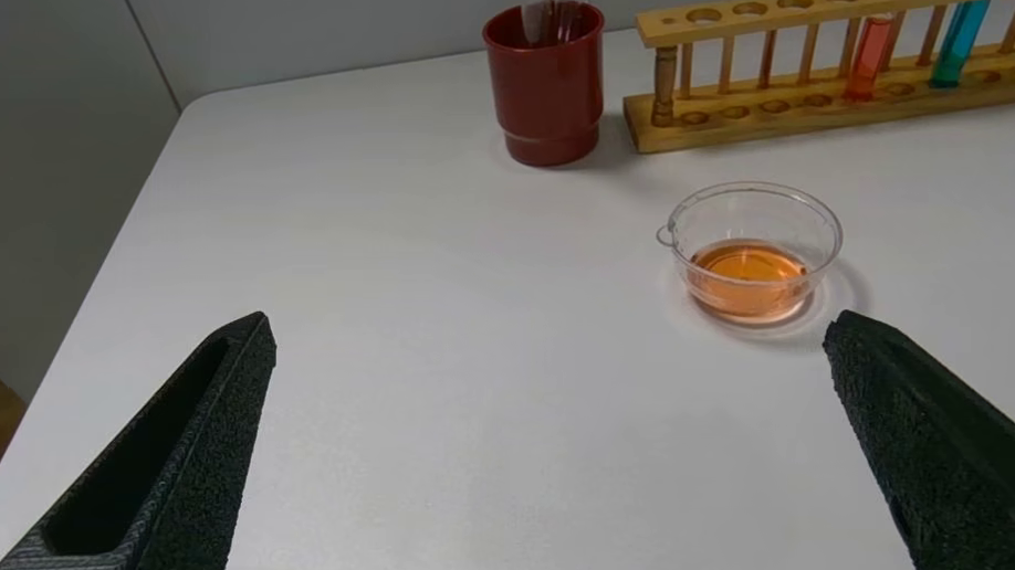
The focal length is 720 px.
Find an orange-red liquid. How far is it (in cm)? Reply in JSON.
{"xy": [756, 298], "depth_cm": 36.6}
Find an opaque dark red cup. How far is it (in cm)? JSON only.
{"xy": [545, 77], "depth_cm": 46.6}
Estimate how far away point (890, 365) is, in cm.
10.5
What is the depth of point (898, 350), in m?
0.107
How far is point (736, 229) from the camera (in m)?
0.422
